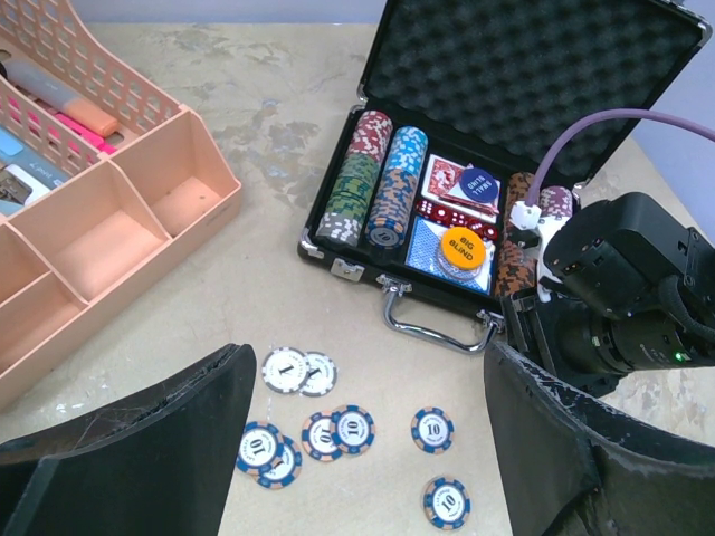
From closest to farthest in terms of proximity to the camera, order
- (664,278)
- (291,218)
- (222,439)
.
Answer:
1. (222,439)
2. (664,278)
3. (291,218)

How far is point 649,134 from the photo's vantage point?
72.5 centimetres

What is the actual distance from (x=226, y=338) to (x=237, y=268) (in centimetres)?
6.9

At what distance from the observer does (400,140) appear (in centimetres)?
52.7

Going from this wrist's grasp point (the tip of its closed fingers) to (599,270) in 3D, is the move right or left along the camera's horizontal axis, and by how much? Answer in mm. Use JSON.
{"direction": "right", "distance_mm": 137}

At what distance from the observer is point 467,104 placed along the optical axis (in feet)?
1.757

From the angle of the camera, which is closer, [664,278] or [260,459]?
[664,278]

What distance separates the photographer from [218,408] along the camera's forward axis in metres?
0.120

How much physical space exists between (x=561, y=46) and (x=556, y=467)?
0.498m

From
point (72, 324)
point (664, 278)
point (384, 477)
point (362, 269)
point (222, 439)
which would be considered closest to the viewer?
point (222, 439)

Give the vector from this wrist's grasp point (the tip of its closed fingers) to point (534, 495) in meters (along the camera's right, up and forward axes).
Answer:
(0.033, -0.020, -0.054)

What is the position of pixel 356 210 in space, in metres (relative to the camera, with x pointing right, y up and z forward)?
(0.000, 0.055, 0.462)

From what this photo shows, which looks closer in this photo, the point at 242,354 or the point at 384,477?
the point at 242,354

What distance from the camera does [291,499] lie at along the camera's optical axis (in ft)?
1.210

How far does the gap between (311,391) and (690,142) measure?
2.168 ft

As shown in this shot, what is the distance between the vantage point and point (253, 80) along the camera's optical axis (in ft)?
1.891

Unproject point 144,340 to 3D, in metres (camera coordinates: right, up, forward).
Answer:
(-0.172, -0.059, 0.401)

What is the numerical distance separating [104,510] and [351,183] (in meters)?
0.421

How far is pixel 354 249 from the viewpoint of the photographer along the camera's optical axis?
1.463 ft

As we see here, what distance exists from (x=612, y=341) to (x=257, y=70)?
1.613ft

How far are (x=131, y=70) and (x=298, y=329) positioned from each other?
0.865 feet

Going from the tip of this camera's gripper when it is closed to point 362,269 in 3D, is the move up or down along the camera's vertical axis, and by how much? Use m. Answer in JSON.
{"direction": "up", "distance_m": 0.025}

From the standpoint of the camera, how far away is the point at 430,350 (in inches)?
18.07

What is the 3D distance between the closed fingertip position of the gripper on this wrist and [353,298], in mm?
318

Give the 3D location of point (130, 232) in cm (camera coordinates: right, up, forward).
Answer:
(-18.9, 2.9, 41.5)

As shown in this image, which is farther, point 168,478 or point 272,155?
point 272,155

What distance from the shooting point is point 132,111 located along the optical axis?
46.2 centimetres
